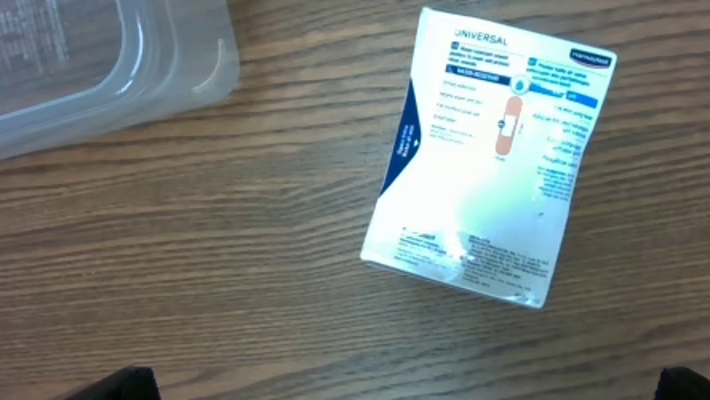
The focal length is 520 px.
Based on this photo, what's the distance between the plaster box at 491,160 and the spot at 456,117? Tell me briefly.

About 2.3 cm, straight-line.

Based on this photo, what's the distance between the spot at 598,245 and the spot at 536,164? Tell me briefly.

About 6.8 cm, straight-line.

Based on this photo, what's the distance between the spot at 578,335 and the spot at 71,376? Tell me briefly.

About 28.1 cm, straight-line.

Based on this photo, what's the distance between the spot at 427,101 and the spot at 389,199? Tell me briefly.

About 4.3 cm, straight-line.

